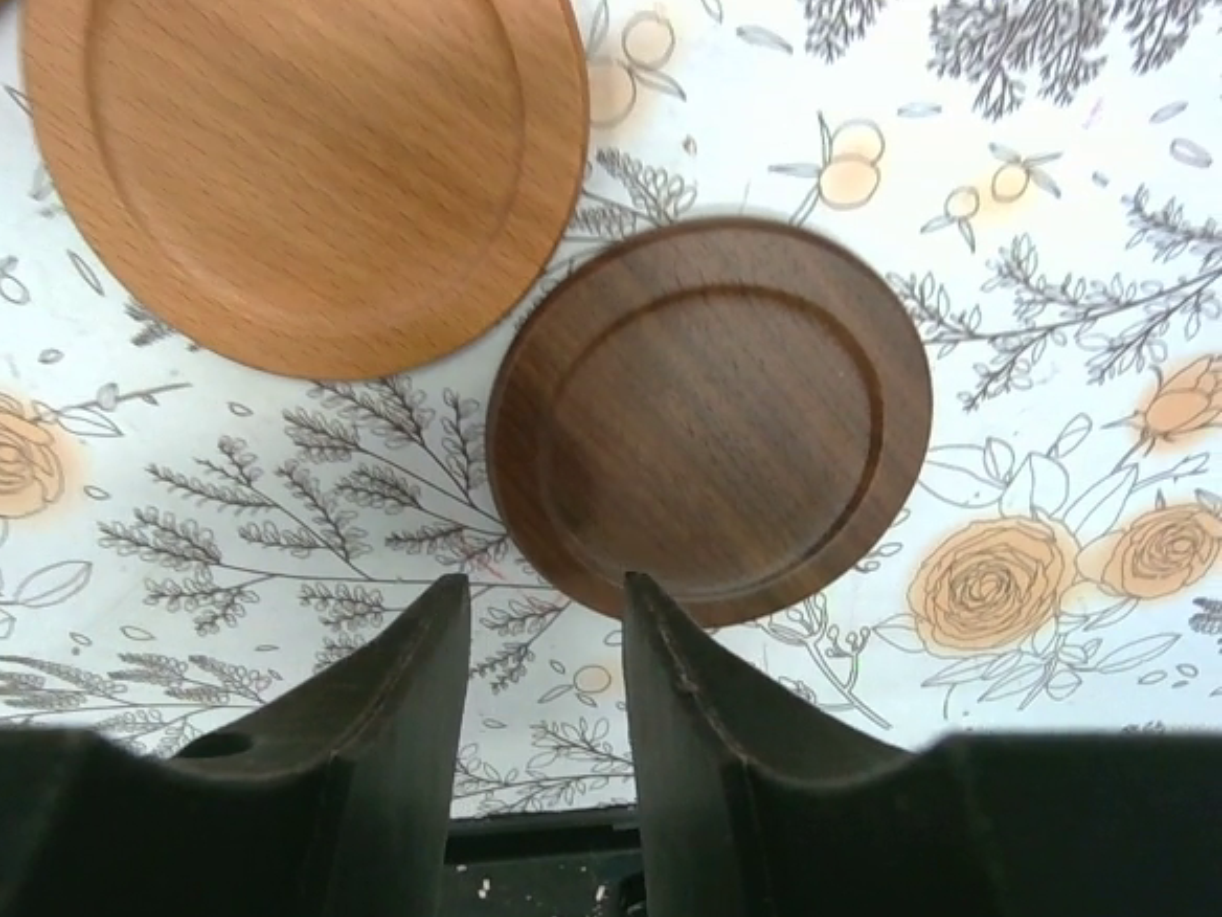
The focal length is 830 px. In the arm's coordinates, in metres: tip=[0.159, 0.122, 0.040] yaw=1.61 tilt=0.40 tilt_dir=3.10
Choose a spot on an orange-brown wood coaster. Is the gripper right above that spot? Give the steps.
Orange-brown wood coaster: pixel (302, 155)
Where the gripper would land: (542, 523)
Gap right in the image ≈ -0.039 m
Gap up in the image ≈ 0.073 m
Image right, in the arm's axes = (cos(yaw), sin(yaw)) = (cos(1.61), sin(1.61)) = (-0.039, 0.999)
Image up, in the arm's axes = (-sin(yaw), cos(yaw)) = (-0.999, -0.039)
Move = gap right × image right + gap up × image up = -0.039 × (-0.039, 0.999) + 0.073 × (-0.999, -0.039) = (-0.071, -0.042) m
New position = tip + move = (0.159, 0.122) + (-0.071, -0.042) = (0.088, 0.080) m
Distance to move = √((-0.071)² + (-0.042)²) = 0.082 m
Lined up (within 0.02 m)? 0.082 ≥ 0.02, so no
